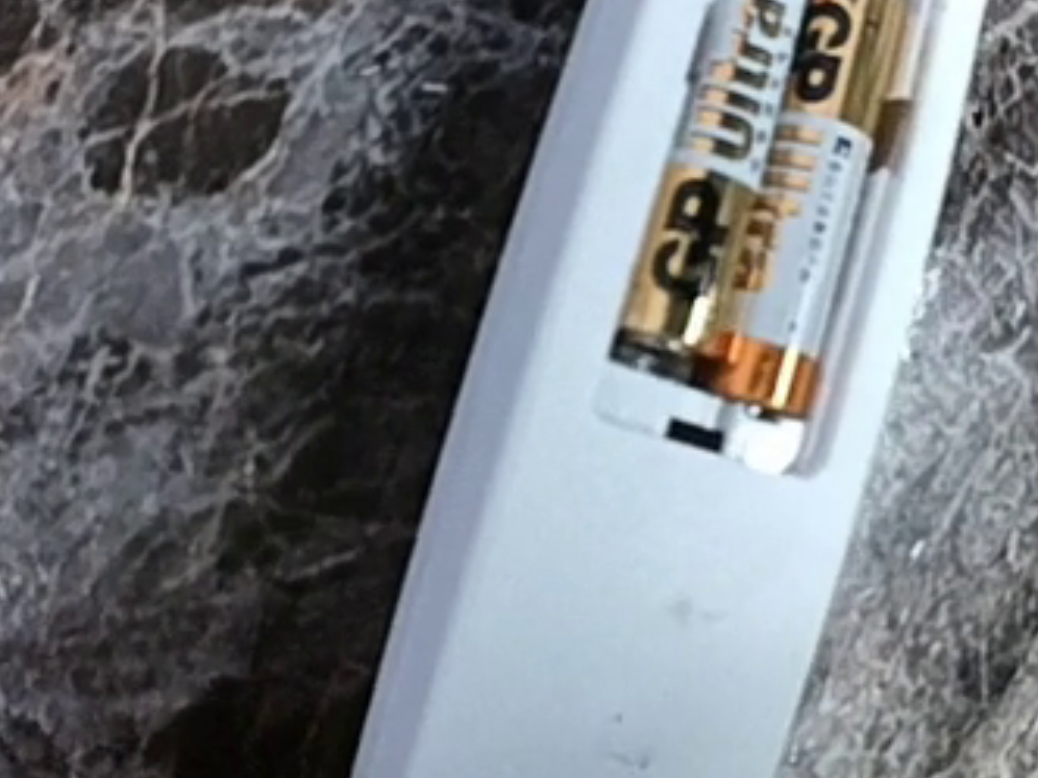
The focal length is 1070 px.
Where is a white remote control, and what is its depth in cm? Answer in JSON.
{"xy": [623, 726], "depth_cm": 8.8}
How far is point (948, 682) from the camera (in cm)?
12.8
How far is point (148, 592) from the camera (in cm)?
9.1
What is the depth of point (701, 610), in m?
0.091
